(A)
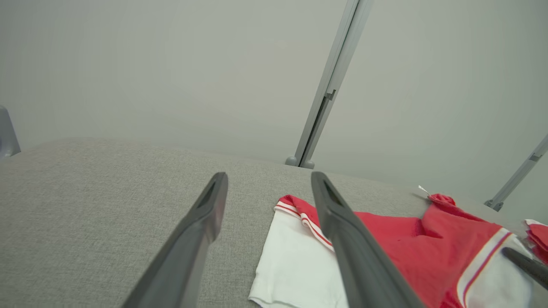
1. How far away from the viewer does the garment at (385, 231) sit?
30.2 cm.
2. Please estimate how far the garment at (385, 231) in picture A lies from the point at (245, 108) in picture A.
52.4 cm.
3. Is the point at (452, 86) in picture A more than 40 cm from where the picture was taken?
Yes.
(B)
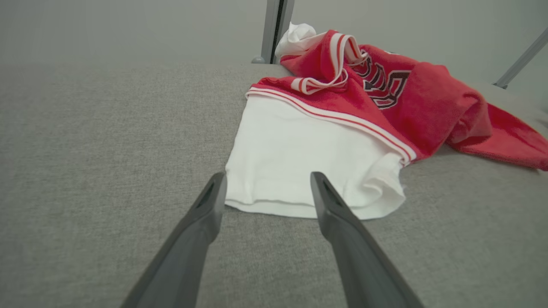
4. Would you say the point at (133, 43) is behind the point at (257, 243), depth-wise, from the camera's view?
Yes.
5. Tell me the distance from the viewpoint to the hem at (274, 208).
12.7 cm.
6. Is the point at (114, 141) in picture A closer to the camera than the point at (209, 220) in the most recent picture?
No.
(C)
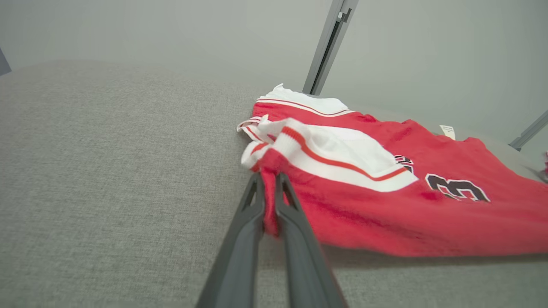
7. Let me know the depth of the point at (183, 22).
56.0 cm.
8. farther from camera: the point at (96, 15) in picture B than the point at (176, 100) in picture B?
Yes.
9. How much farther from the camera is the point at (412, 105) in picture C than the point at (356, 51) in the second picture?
54.2 cm.
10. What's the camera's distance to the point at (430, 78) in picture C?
69.4 cm.
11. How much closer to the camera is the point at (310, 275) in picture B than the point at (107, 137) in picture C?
8.0 cm.
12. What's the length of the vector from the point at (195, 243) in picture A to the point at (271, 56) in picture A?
62.9 cm.
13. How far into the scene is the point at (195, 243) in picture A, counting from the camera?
6.9 cm.
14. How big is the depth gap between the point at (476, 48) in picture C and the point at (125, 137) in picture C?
43.6 cm.
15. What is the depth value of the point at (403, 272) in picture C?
16.0 cm.
